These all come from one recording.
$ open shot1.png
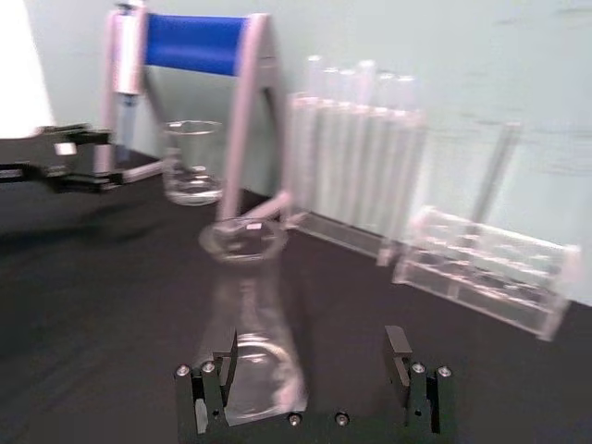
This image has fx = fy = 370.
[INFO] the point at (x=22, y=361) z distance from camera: 305 mm
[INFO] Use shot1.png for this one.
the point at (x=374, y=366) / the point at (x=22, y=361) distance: 302 mm
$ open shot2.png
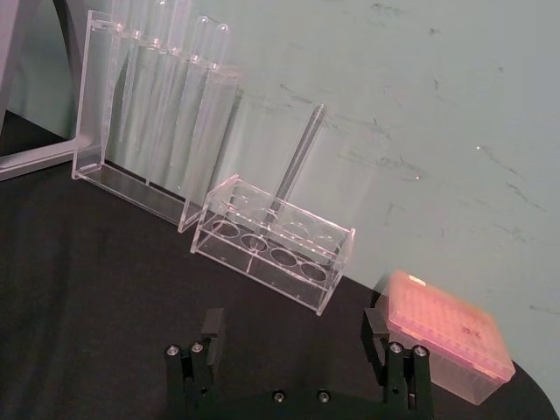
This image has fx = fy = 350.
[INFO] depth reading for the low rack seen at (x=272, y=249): 409 mm
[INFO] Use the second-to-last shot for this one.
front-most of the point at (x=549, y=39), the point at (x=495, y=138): The point at (x=549, y=39)
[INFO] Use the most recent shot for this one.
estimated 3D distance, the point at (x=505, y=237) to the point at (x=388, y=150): 156 mm
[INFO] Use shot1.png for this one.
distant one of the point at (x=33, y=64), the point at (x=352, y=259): The point at (x=33, y=64)
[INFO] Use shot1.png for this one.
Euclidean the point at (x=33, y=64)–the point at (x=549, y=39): 1119 mm
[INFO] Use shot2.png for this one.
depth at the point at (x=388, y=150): 367 mm
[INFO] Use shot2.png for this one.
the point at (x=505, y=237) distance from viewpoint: 363 mm
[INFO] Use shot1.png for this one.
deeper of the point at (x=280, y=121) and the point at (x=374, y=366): The point at (x=280, y=121)
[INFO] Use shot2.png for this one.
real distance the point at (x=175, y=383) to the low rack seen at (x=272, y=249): 285 mm
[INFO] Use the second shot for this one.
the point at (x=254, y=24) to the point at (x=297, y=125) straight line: 114 mm
